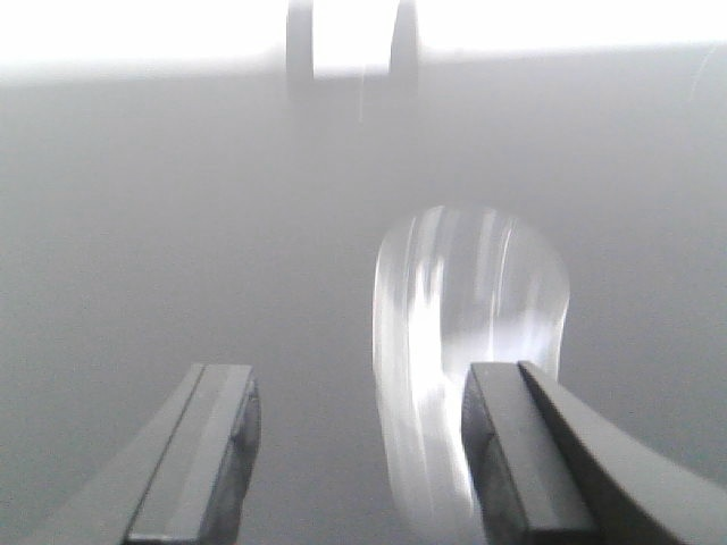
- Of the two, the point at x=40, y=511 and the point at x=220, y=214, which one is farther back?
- The point at x=220, y=214 is further away.
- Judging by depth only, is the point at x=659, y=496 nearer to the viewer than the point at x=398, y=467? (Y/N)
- Y.
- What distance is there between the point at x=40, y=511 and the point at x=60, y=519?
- Somewhere around 217mm.
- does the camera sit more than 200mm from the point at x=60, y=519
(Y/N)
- N.
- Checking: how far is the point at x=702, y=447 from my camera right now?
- The point at x=702, y=447 sits about 280mm away.
